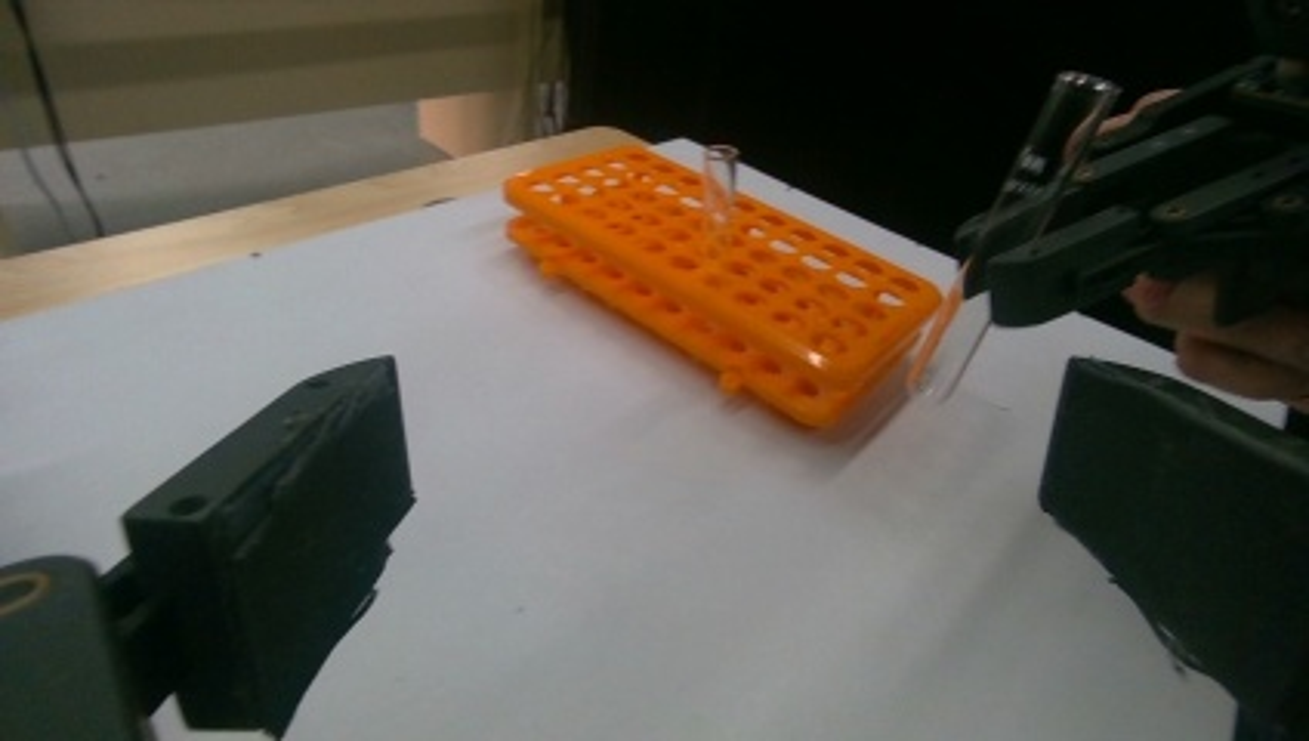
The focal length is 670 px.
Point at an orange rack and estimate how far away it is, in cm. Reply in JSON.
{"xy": [801, 316], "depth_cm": 33.2}
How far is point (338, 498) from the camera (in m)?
0.07
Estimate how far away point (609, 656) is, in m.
0.23
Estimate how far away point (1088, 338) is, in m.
0.45
